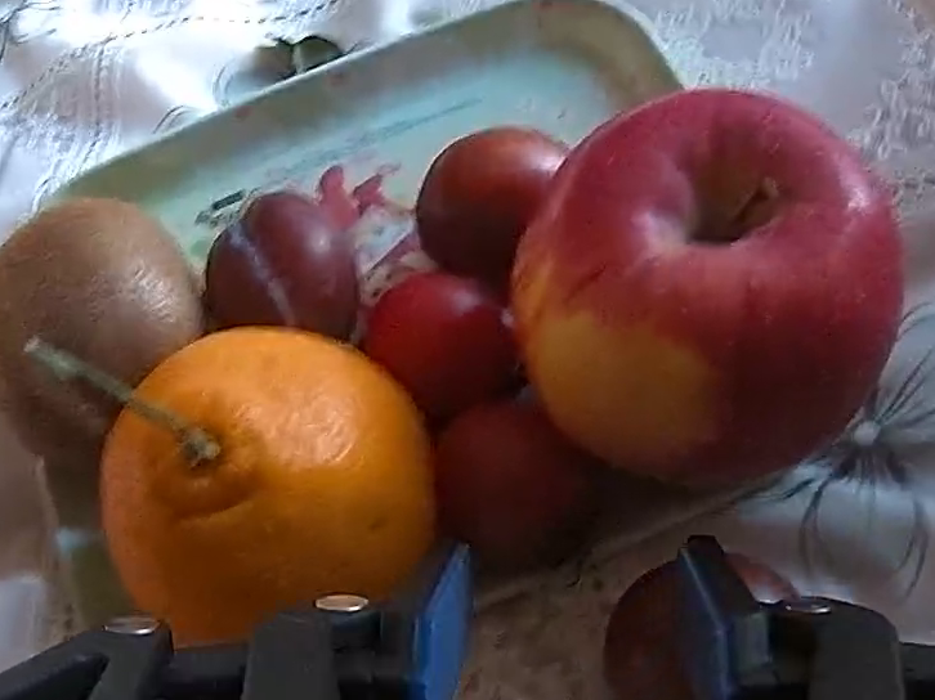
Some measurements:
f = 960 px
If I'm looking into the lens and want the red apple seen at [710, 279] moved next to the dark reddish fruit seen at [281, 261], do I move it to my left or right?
Right
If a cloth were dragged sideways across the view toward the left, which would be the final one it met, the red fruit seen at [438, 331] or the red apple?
The red fruit
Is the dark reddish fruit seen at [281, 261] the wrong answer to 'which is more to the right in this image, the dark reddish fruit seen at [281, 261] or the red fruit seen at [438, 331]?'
Yes
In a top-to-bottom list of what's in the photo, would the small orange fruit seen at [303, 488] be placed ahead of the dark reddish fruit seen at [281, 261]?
No
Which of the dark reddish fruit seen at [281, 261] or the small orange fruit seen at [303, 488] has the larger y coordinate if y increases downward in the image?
The small orange fruit
